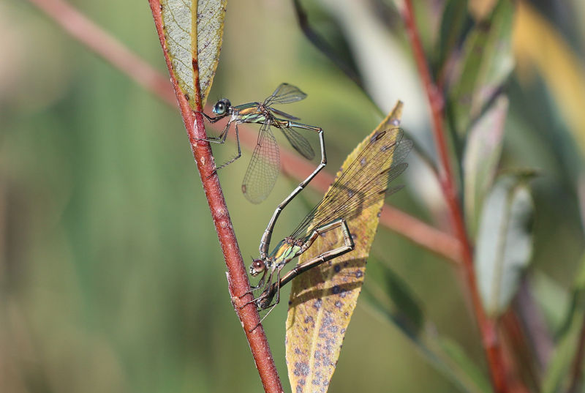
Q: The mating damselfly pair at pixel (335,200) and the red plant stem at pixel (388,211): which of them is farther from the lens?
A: the red plant stem
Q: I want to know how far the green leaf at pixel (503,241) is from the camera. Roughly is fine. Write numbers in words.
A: five inches
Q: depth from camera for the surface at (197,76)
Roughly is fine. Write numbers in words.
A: three inches
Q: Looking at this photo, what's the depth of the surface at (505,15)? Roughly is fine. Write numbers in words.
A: five inches
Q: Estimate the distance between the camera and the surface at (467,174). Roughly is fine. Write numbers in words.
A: five inches
